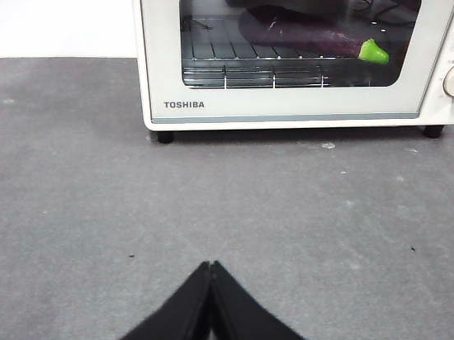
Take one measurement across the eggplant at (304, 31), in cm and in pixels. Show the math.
Physical size ≈ 13.7 cm
Edge pixels: (238, 21), (375, 43)
Apparent size = √((375 − 238)² + (43 − 21)²) = 139 px
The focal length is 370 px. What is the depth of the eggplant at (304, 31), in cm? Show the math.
Distance from the camera = focal length × physical size / apparent size = 370 × 13.7 / 139 = 36.5 cm
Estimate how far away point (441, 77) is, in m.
0.382
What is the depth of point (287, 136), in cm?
44.4
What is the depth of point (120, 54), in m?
0.706
